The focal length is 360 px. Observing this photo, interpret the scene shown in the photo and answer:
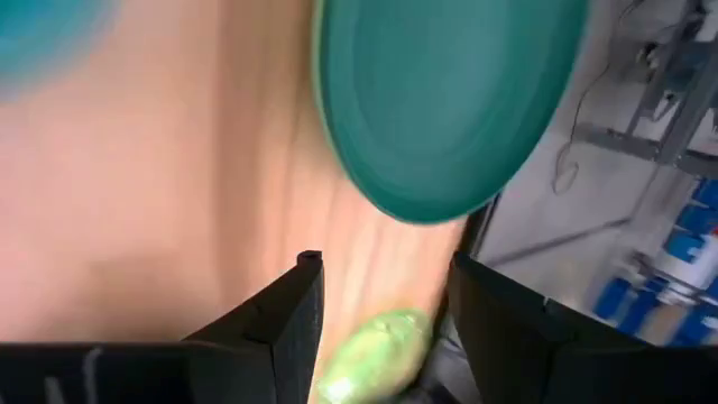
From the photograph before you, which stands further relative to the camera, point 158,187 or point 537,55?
point 537,55

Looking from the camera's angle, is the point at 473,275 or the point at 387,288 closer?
the point at 473,275

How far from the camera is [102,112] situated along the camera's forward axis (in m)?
0.172

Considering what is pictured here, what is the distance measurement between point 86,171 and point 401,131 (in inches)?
7.94

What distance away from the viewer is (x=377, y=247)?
0.344 meters

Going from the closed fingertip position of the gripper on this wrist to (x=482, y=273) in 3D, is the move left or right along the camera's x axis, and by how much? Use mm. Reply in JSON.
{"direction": "right", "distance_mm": 20}

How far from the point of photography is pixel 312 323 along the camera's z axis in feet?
0.287

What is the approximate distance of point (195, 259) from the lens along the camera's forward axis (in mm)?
235

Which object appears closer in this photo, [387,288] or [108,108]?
[108,108]

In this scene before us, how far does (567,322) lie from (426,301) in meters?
0.401

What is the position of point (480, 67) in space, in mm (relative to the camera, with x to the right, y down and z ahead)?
(106, -116, 308)

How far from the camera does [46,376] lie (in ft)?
0.112

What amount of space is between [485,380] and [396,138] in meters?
0.219

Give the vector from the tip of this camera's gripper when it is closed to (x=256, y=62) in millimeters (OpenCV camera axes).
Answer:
(-67, -99, 96)

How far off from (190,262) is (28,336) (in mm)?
87

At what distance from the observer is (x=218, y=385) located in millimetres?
42

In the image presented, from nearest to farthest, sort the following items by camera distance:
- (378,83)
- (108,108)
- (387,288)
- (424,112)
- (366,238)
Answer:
(108,108), (378,83), (424,112), (366,238), (387,288)

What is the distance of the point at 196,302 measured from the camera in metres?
0.249

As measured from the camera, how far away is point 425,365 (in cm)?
51.7

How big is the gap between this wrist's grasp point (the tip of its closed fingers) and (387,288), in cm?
28.4

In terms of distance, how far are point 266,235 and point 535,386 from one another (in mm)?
220

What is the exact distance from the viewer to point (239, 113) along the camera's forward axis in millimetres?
212

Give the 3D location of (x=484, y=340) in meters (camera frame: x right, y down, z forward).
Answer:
(0.029, 0.031, 0.081)

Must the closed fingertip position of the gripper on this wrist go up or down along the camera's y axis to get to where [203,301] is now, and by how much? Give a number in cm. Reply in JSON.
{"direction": "down", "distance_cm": 4.9}

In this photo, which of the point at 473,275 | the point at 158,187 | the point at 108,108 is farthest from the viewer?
the point at 158,187

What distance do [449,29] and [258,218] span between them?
19.8cm

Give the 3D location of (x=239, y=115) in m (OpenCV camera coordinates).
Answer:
(-0.069, -0.052, 0.212)
